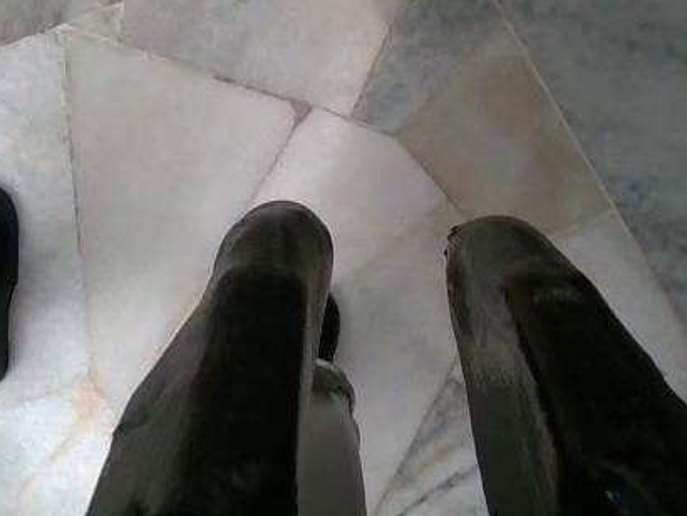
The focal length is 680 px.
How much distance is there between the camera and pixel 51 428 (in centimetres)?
66.5

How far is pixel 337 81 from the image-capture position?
63.4 cm

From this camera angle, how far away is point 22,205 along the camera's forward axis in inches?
25.25

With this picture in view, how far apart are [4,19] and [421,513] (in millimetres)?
623

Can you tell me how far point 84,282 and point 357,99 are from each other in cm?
31.5

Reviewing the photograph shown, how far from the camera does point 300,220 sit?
3.75 inches

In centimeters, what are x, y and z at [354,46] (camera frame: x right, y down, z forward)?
(1.0, -20.2, 63.1)

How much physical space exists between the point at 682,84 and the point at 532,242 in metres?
0.653

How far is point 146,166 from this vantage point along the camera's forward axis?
2.095ft

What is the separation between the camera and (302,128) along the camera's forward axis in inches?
25.11

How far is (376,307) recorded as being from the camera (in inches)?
25.89

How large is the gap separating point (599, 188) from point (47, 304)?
54.3cm

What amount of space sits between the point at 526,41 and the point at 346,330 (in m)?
0.328

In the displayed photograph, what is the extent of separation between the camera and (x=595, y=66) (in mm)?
637

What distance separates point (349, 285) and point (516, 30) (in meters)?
0.292

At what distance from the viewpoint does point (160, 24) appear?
62.5 centimetres

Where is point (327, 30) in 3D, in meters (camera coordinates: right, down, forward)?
(-0.016, -0.216, 0.629)

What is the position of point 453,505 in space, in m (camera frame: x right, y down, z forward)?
(0.106, 0.240, 0.679)
